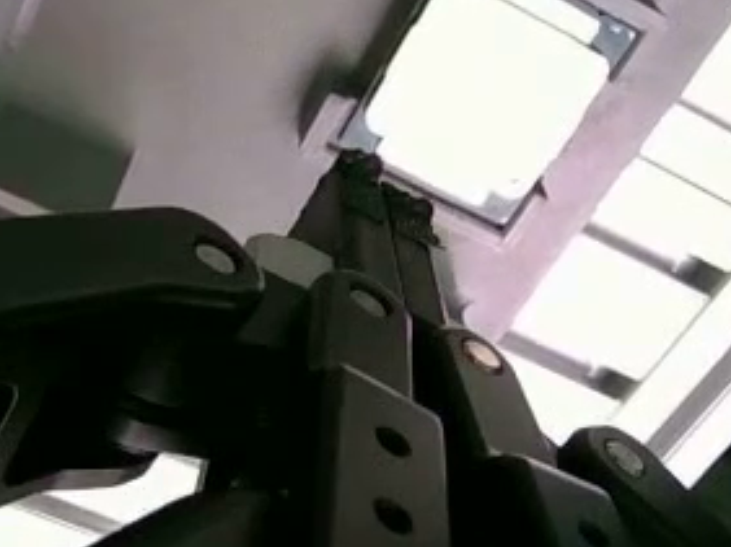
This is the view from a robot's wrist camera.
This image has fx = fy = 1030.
- The point at column 327, row 351 is it farther from camera than the point at column 729, row 92? Return a boolean.
- false
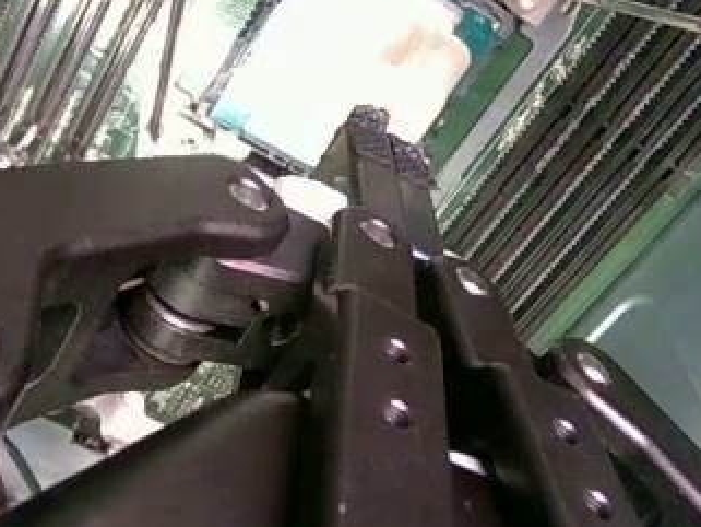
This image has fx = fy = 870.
- The point at column 560, row 215 is it farther from camera than the point at column 667, row 473? Return a boolean.
- true
